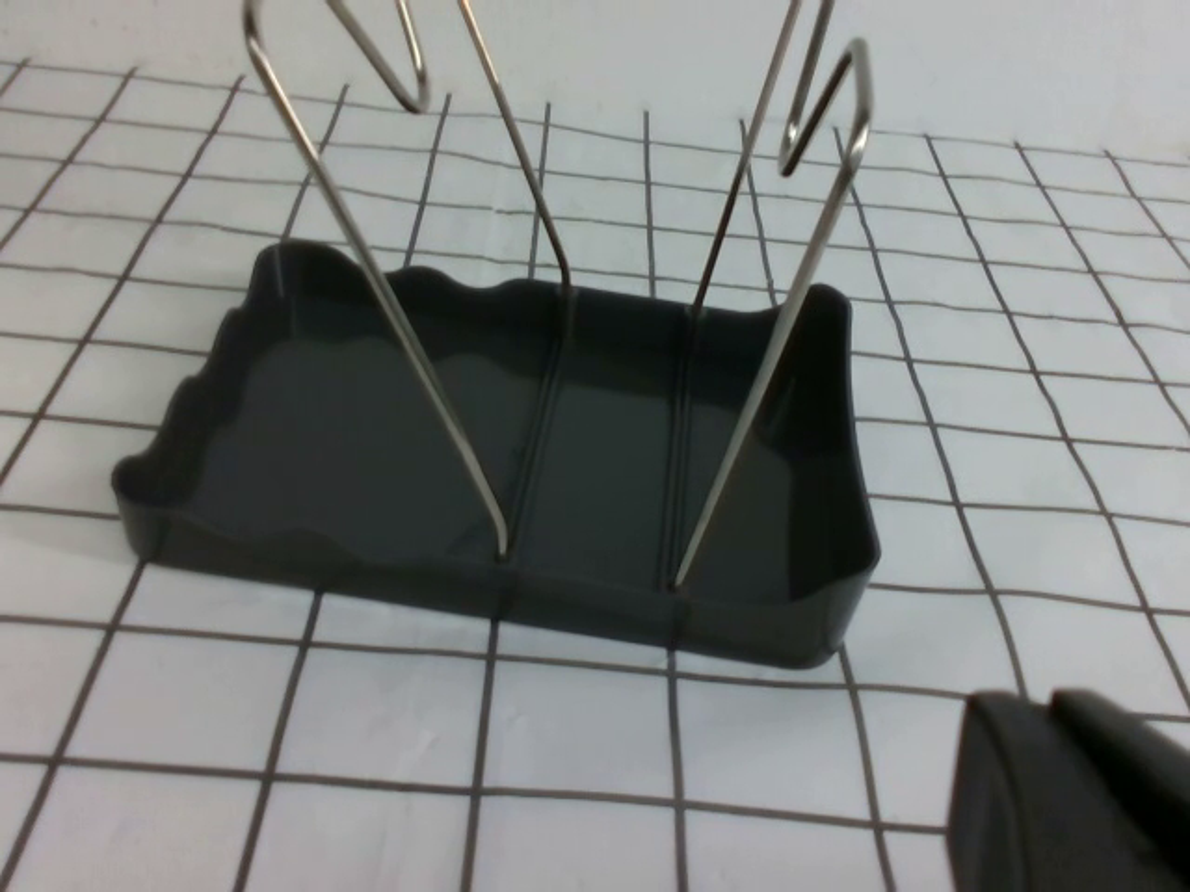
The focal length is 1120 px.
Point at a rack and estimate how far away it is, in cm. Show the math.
Pixel: (374, 428)
Endpoints: (220, 332), (848, 332)
Size in the image = 848 - 220 = 628 px
True size ≈ 22.4 cm
Depth = focal length * true size / size in the image = 1120 * 22.4 / 628 = 39.9 cm
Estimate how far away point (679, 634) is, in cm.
31.2
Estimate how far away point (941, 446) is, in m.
0.408
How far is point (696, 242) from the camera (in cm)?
49.1
